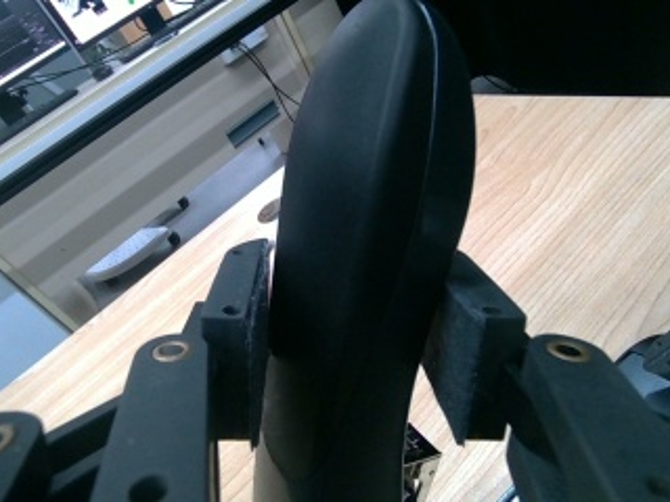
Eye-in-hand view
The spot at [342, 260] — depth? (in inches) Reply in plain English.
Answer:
The camera is separated from the spot at [342, 260] by 3.1 inches.
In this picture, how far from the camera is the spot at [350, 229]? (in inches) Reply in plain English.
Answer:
From the viewpoint of this photo, the spot at [350, 229] is 3.0 inches away.
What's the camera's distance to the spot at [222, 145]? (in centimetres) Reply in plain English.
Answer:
The spot at [222, 145] is at a depth of 157.1 centimetres.
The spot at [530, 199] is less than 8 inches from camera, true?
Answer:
no
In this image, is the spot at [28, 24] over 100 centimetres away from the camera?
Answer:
yes
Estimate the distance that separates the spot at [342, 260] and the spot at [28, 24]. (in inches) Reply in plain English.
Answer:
Taking depth into account, the spot at [342, 260] and the spot at [28, 24] are 73.5 inches apart.
